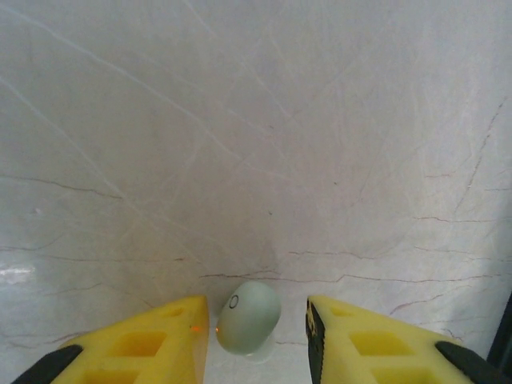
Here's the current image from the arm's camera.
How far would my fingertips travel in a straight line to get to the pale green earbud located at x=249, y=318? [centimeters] ~0.4 cm
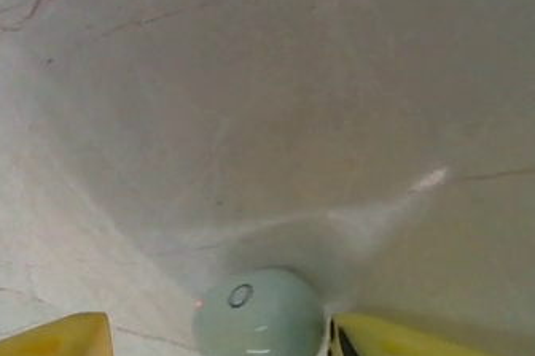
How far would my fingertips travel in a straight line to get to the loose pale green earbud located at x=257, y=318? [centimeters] ~0.7 cm
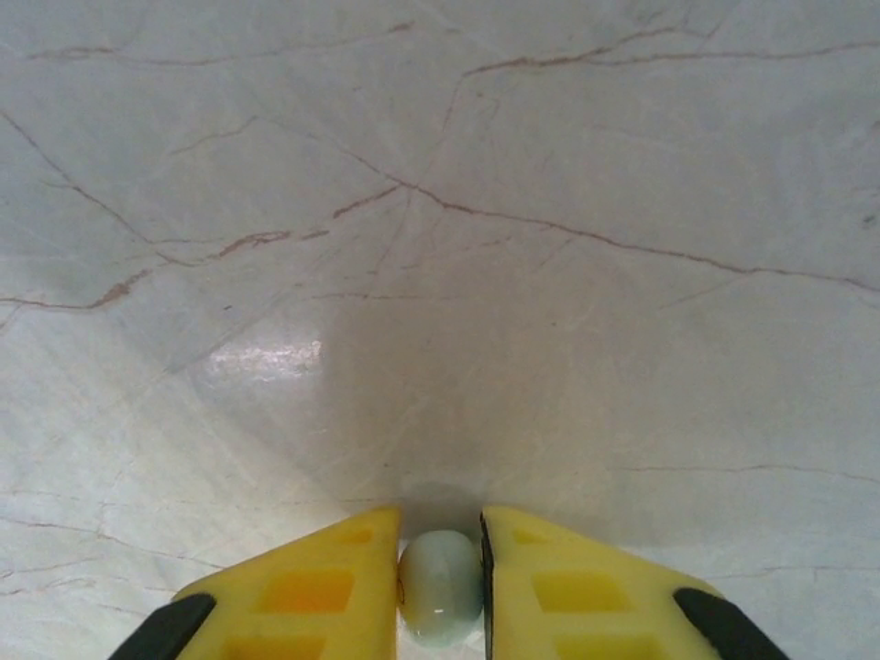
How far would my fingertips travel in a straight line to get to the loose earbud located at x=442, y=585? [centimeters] ~1.0 cm
